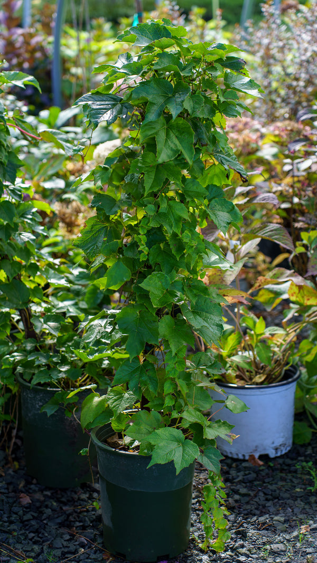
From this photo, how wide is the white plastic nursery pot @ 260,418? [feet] Approx. 0.9 feet
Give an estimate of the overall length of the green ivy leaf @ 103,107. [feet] Approx. 0.4 feet
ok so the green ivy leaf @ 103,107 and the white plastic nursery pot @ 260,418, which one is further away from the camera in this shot The white plastic nursery pot
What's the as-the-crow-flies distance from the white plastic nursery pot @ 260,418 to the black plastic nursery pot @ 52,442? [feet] Approx. 2.0 feet
